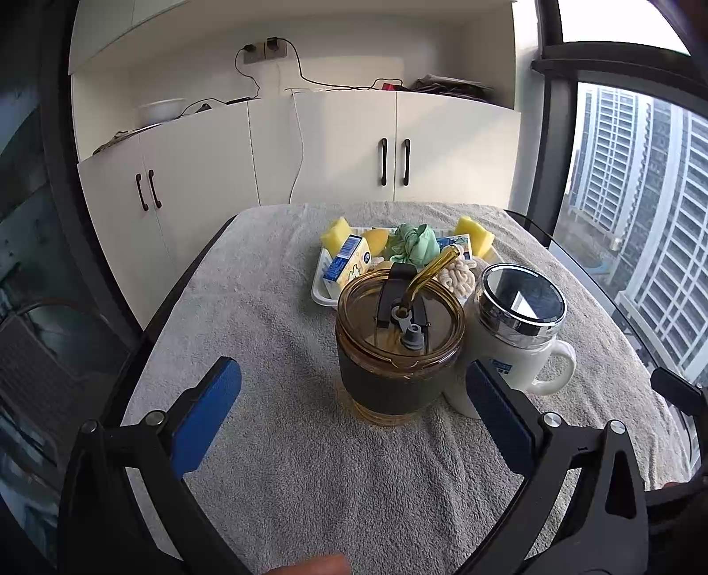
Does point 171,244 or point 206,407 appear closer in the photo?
point 206,407

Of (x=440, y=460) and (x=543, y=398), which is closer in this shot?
(x=440, y=460)

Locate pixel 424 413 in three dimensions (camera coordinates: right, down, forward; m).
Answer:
(0.065, 0.116, 0.216)

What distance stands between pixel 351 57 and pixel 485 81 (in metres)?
0.502

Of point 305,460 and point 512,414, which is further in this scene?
point 305,460

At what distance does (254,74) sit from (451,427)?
1.206 metres

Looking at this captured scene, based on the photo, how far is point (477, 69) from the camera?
0.681 metres

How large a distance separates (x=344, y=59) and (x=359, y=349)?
43.00 inches

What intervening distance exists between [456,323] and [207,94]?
1217mm

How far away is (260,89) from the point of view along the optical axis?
834 millimetres

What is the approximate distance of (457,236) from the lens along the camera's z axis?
39.5cm

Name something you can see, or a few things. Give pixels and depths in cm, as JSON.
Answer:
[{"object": "amber tumbler", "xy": [398, 349], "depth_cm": 15.3}]

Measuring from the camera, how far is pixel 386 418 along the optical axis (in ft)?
0.647

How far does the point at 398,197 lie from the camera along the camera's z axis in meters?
0.726

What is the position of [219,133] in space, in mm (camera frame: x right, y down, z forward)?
(-353, -398, 591)

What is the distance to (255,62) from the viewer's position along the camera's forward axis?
2.491 ft

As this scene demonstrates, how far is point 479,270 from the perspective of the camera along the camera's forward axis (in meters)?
0.360

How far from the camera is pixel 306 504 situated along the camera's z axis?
15.3cm
